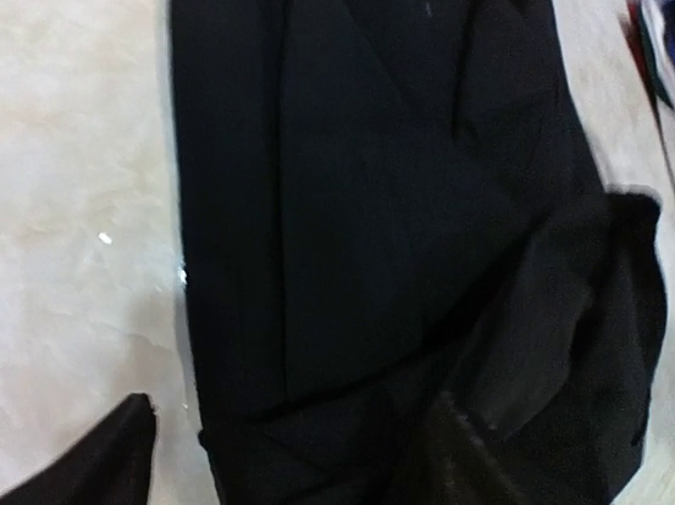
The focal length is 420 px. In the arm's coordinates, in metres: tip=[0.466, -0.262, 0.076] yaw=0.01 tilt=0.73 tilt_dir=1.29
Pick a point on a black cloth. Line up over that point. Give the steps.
Black cloth: at (413, 255)
Spot straight below the gripper: (248, 379)
Gap right in the image ≈ 0.072 m
Gap up in the image ≈ 0.051 m
Image right, in the arm's axes = (cos(yaw), sin(yaw)) = (cos(0.01), sin(0.01)) = (1.000, 0.010)
Image up, in the arm's axes = (-sin(yaw), cos(yaw)) = (-0.010, 1.000)
Move = gap right · image right + gap up · image up = 0.072 · (1.000, 0.010) + 0.051 · (-0.010, 1.000) = (0.071, 0.052) m
Target = tip + move = (0.466, -0.262) + (0.071, 0.052) = (0.537, -0.210) m
Distance to move = √(0.071² + 0.052²) = 0.088 m
Lined up before moving (within 0.02 m)? 0.088 ≥ 0.02, so no
